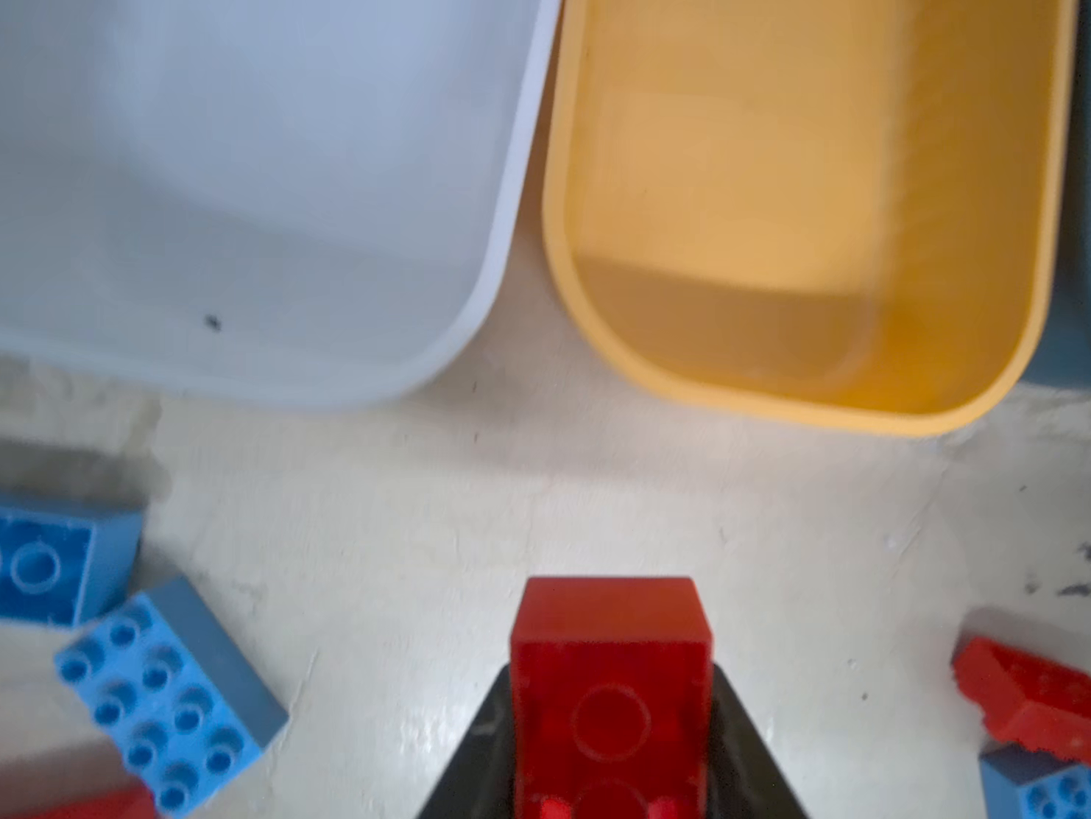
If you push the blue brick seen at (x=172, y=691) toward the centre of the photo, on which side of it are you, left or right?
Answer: left
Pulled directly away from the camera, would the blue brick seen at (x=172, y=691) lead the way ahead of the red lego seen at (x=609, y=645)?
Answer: yes
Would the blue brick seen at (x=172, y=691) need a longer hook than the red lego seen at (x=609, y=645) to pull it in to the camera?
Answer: yes
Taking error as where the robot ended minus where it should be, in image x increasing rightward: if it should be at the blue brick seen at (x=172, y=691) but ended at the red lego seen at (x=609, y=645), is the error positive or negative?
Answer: positive
